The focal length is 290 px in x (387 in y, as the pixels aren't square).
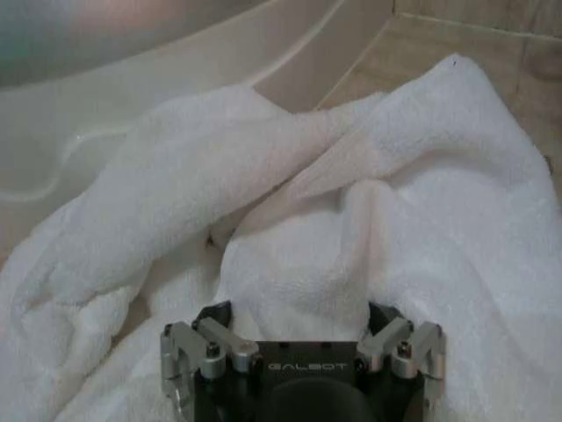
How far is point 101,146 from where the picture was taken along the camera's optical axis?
32.6 centimetres

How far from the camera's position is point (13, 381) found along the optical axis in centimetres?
20.0

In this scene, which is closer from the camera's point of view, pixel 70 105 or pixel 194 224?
pixel 194 224

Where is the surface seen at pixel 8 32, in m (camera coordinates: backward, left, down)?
(-0.270, 0.264, -0.129)

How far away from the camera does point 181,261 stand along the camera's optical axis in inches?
9.78

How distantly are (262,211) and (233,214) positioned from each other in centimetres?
2.8

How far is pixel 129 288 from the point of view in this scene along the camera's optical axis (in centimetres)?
23.3

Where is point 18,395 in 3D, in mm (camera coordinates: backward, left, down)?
(-198, 188, 95)

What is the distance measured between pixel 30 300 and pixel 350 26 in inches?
22.23

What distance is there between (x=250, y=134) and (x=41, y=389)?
0.679ft

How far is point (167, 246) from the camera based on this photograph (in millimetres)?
231

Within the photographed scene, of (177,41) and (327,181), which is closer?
(327,181)

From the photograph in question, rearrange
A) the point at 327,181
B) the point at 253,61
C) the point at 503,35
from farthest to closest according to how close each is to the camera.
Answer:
the point at 503,35
the point at 253,61
the point at 327,181

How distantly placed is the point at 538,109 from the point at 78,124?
0.66 m

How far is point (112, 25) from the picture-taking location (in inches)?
11.82

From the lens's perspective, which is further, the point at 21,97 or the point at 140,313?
the point at 21,97

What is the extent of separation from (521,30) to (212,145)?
0.70 metres

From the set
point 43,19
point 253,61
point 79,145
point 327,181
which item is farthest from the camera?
point 253,61

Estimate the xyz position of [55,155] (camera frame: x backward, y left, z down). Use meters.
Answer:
(-0.318, 0.260, -0.050)

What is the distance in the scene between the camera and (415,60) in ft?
1.91

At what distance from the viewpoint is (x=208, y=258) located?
0.25m

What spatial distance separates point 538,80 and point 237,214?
0.59 meters

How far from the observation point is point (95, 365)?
8.46 inches
